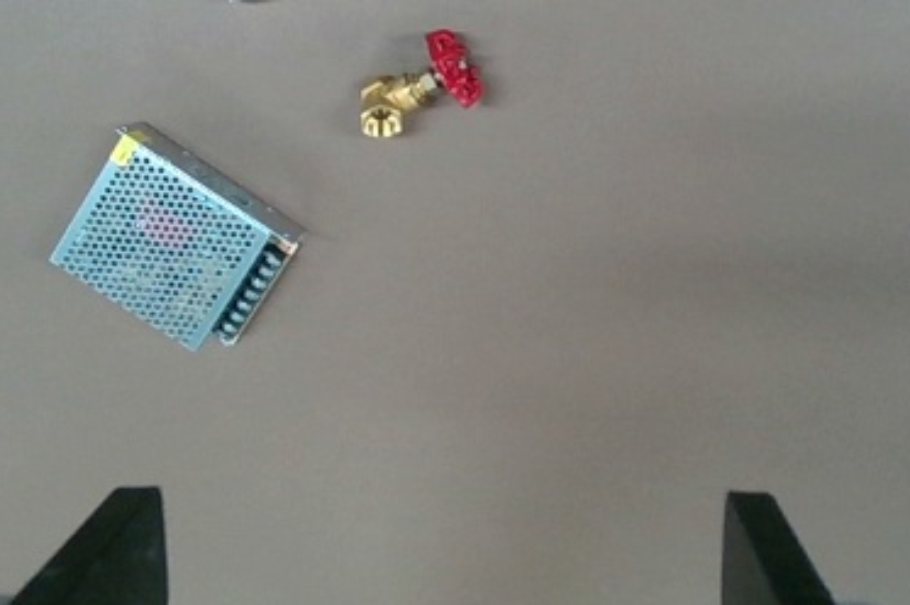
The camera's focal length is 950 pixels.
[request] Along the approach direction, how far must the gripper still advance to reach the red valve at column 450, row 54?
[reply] 40.9 cm
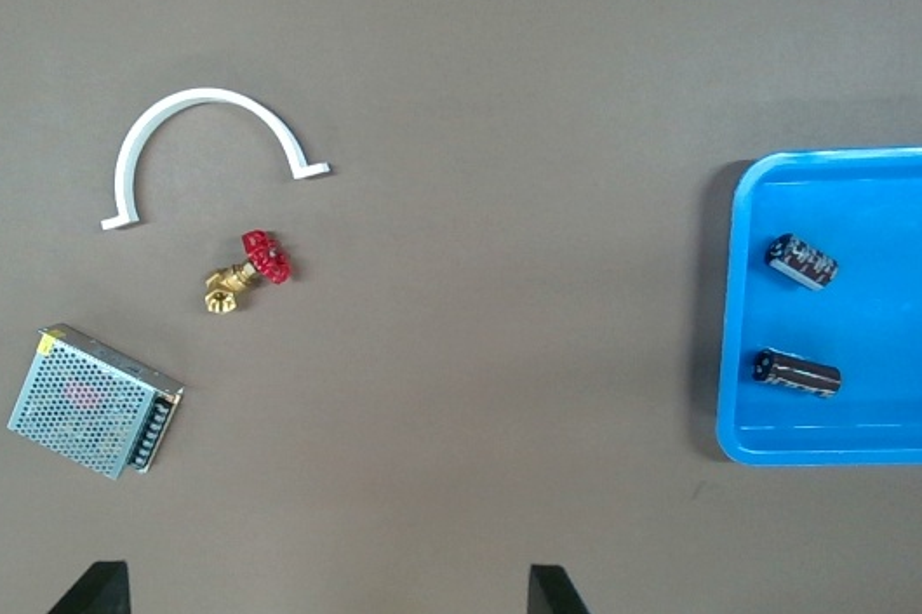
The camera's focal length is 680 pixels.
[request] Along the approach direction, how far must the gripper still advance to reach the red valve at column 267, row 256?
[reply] 40.3 cm
